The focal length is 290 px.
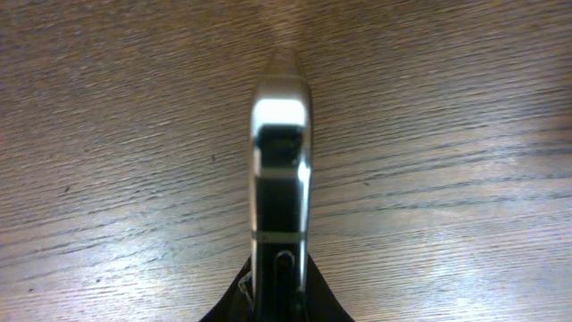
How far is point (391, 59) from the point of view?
10.6 centimetres

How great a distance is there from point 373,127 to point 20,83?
137 millimetres

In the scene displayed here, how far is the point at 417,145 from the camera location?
119 mm

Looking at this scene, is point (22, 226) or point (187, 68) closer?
point (187, 68)

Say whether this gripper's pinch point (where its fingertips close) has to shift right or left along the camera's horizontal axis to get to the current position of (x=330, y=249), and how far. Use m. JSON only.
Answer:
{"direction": "right", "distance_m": 0.022}

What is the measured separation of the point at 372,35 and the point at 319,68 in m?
0.022

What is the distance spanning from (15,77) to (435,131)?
0.537ft

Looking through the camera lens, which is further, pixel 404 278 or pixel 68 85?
pixel 404 278

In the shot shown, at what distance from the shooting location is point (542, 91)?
11.0 centimetres

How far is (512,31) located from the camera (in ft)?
0.335

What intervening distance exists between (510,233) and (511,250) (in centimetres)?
1.1

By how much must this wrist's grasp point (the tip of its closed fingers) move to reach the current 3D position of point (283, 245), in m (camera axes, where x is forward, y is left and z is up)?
(-0.037, 0.000, 0.017)

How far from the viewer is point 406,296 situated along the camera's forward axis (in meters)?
0.150

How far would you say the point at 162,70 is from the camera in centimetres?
10.8

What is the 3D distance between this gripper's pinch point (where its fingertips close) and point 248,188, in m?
0.041

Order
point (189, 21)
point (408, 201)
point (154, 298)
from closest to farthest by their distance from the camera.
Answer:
point (189, 21) → point (408, 201) → point (154, 298)

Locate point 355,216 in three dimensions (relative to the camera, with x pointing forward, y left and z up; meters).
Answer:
(0.131, -0.031, -0.025)

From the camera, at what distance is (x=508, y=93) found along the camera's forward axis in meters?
0.110

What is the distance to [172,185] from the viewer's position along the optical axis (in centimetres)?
12.6

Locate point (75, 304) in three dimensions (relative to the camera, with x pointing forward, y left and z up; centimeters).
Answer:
(15.3, 11.3, -7.6)

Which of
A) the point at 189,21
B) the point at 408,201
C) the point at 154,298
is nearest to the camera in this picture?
the point at 189,21

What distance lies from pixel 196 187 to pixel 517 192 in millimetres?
141

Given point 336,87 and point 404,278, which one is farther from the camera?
point 404,278

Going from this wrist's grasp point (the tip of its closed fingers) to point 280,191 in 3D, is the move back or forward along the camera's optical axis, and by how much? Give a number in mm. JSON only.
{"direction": "back", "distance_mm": 39}

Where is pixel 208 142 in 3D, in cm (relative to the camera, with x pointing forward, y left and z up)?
(11.9, 3.2, 0.8)

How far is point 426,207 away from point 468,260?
4.0cm

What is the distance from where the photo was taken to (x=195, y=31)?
10.3 cm
